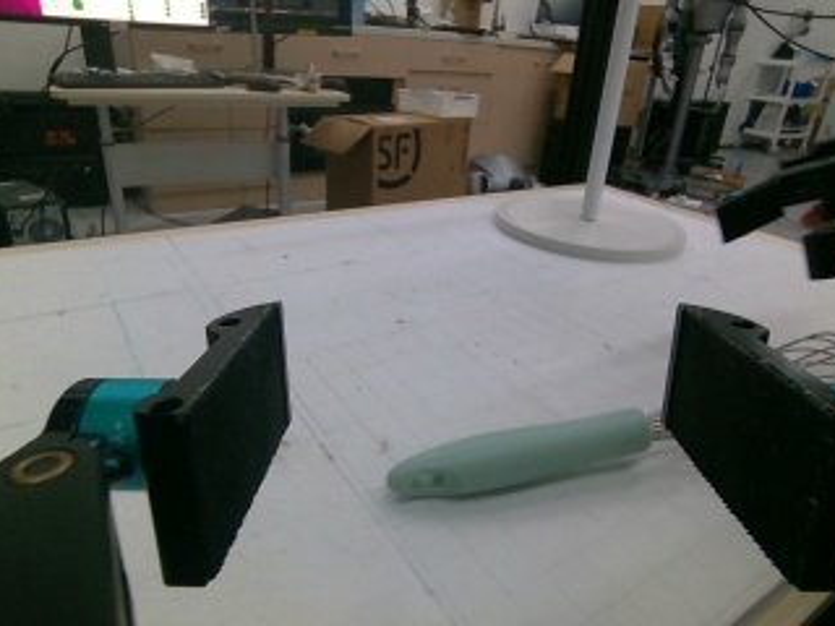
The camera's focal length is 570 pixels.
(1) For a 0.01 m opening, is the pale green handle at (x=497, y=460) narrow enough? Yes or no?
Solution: No
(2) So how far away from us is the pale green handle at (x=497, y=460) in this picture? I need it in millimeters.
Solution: 247 mm
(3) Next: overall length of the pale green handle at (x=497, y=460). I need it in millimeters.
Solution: 126 mm
